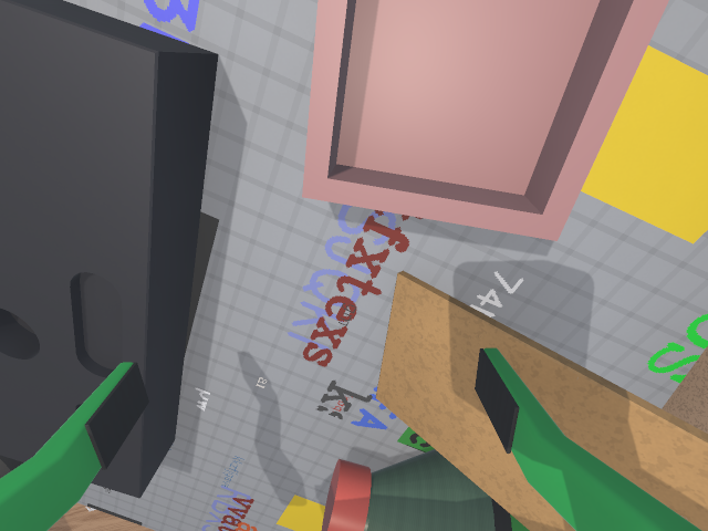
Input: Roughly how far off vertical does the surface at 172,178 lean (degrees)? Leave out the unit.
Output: 0
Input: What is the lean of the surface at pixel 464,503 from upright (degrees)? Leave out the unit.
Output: 9
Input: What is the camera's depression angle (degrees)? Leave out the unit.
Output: 61
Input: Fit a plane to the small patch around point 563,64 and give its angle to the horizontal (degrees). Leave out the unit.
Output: 0
